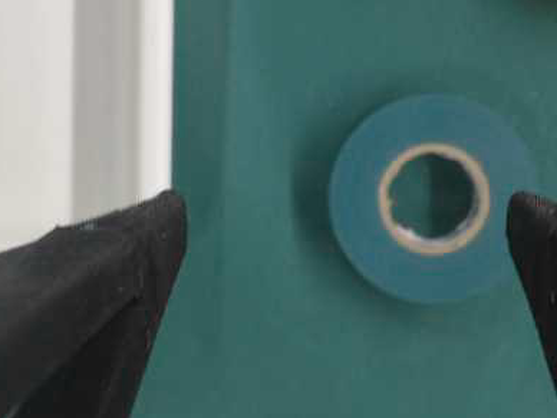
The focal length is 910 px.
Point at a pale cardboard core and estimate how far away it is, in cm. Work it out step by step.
Location: (445, 244)
Edges: (379, 208), (488, 190)
Size in pixels = sqrt((488 - 379)^2 + (208 - 190)^2) = 110 px
True size ≈ 3.7 cm
Distance from the camera = focal length * true size / size in pixels = 910 * 3.7 / 110 = 30.6 cm
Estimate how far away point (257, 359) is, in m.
0.326
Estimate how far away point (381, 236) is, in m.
0.311
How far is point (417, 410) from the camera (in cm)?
32.8
